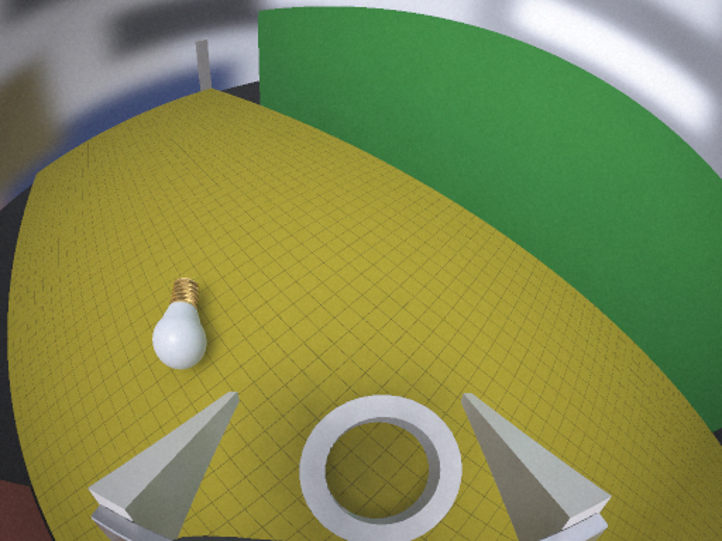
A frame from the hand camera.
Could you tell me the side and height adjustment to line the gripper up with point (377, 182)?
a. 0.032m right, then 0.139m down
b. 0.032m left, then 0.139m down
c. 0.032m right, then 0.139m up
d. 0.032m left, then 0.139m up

c. 0.032m right, then 0.139m up

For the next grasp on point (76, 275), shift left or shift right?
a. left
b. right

a. left

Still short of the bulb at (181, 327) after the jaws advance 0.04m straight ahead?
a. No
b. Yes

b. Yes

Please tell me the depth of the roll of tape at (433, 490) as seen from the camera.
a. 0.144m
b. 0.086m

a. 0.144m

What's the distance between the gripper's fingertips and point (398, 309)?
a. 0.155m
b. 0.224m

a. 0.155m

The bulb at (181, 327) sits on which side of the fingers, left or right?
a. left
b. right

a. left

